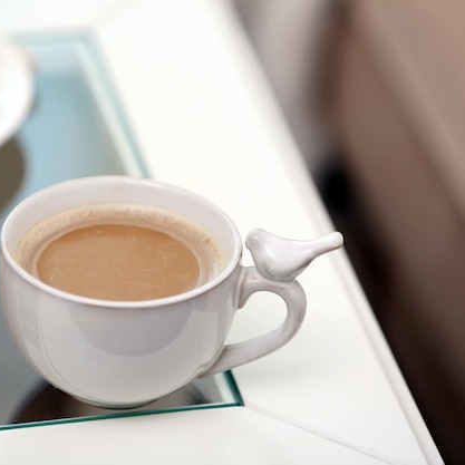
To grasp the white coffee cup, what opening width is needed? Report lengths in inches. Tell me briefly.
About 3.3in.
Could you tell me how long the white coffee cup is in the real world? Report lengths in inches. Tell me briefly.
Maybe 5.2in.
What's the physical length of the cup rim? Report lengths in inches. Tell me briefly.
3.7in.
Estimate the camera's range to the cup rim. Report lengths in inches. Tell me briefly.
19.2in or so.
